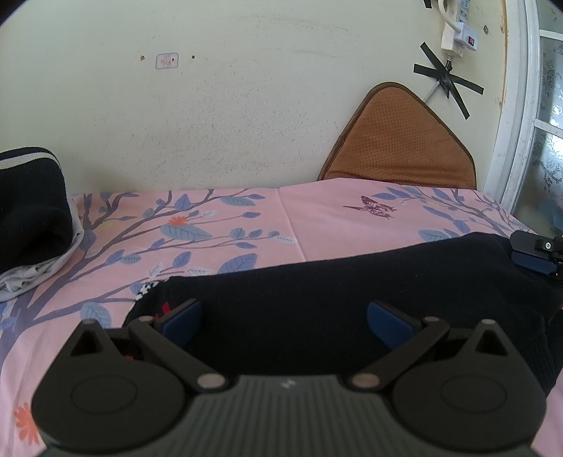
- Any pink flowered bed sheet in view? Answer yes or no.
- Yes.
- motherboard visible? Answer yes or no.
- No.
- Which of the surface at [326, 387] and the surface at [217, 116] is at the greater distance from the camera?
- Between the surface at [326, 387] and the surface at [217, 116], the one lying at greater depth is the surface at [217, 116].
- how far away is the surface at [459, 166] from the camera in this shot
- The surface at [459, 166] has a depth from the camera of 50.2 centimeters.
